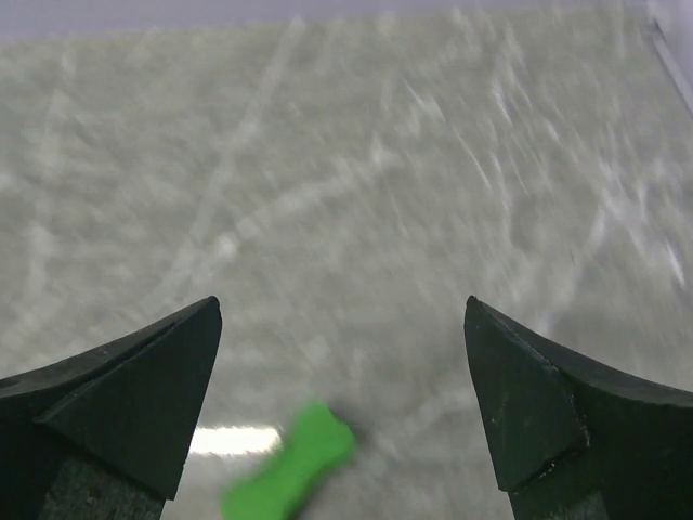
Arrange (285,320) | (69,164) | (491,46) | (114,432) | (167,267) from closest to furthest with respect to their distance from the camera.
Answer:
(114,432) < (285,320) < (167,267) < (69,164) < (491,46)

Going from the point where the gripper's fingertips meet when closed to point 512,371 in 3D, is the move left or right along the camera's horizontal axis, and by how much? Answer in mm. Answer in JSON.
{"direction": "right", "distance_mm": 44}

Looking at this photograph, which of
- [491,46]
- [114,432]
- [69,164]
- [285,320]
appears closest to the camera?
[114,432]

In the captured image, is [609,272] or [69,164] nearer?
[609,272]

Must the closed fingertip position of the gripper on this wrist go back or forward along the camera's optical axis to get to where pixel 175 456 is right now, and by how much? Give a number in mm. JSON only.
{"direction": "back", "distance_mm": 35}

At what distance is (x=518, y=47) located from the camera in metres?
0.400

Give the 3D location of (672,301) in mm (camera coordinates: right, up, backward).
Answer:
(204, -28, -270)

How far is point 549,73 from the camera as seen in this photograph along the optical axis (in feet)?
1.246

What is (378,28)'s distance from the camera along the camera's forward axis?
0.425 metres

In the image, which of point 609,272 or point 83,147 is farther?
point 83,147

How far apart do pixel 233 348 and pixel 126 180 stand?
18.0cm

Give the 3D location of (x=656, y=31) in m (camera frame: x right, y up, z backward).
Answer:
(0.289, 0.217, -0.403)

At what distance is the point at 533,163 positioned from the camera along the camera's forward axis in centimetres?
33.1

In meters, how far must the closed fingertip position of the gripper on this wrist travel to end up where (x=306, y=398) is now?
0.125

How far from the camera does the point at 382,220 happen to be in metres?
0.312

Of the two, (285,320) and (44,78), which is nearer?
(285,320)

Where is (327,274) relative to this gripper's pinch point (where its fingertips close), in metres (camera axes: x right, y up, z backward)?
(-0.014, 0.007, -0.144)

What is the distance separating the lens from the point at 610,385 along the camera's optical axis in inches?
3.03

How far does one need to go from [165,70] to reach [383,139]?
234mm

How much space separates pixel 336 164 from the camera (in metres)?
0.341

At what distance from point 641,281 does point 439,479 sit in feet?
0.605

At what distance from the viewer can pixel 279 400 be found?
253 mm

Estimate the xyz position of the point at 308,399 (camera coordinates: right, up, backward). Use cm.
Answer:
(-2.8, -8.4, -25.3)

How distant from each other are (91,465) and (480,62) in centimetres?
41.7

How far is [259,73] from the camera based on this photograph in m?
0.401

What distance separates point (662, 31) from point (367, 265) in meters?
0.381

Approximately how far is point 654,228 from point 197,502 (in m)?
0.342
